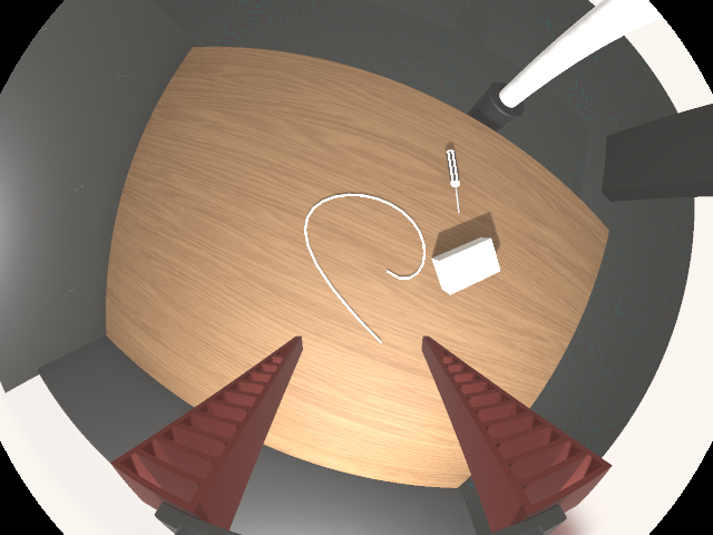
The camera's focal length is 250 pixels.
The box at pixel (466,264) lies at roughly 37.6 centimeters from the camera.
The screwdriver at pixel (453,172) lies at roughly 38.2 centimeters from the camera.
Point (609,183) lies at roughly 99.1 centimeters from the camera.
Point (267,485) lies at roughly 37.1 centimeters from the camera.
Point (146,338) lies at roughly 45.6 centimeters from the camera.
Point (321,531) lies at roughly 29.8 centimeters from the camera.
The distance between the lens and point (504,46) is 96.4 centimeters.
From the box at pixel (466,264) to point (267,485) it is 61.7 centimeters.
